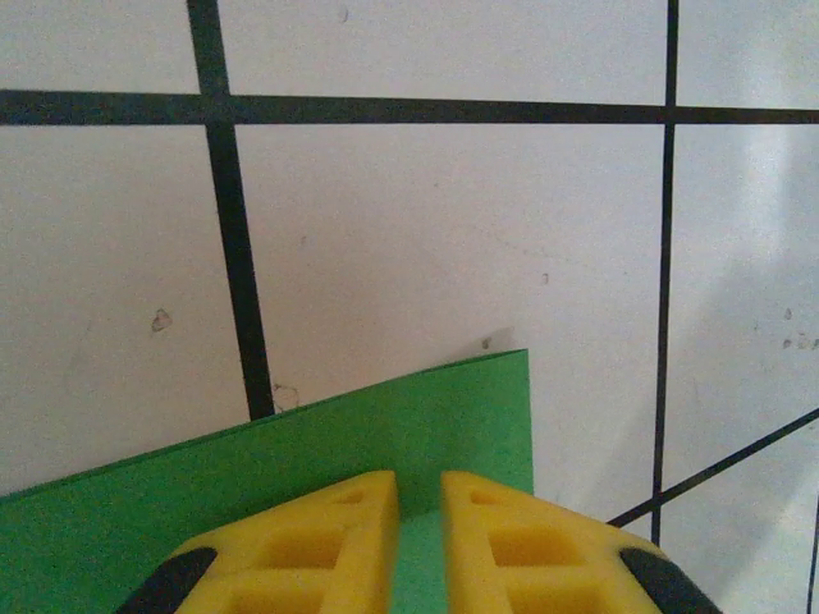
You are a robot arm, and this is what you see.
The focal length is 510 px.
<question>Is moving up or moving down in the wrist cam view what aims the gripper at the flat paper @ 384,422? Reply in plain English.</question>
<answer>In the gripper's camera frame, the direction toward the flat paper @ 384,422 is up.</answer>
